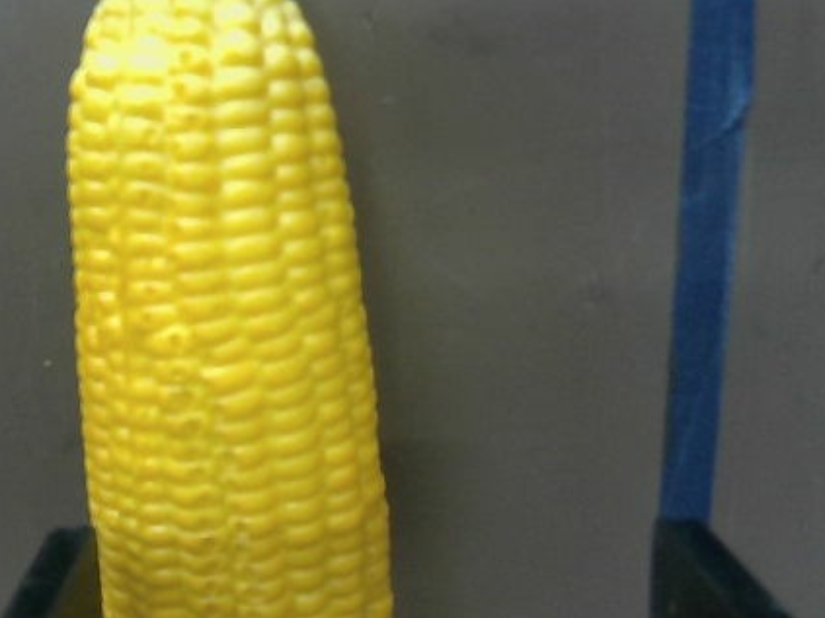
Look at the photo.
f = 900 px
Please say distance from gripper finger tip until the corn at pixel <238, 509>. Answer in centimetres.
3.8
